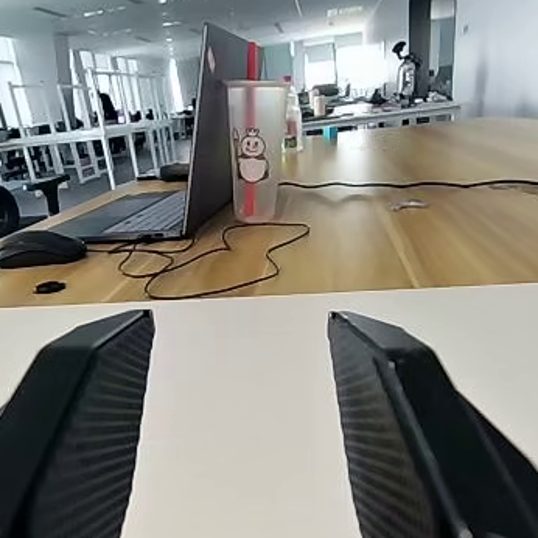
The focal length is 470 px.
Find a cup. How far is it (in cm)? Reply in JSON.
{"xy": [254, 150], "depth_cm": 56.8}
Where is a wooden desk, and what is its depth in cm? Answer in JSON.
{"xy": [499, 227], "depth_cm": 48.0}
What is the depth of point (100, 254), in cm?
57.8
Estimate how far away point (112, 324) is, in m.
0.084
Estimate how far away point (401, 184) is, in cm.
73.4
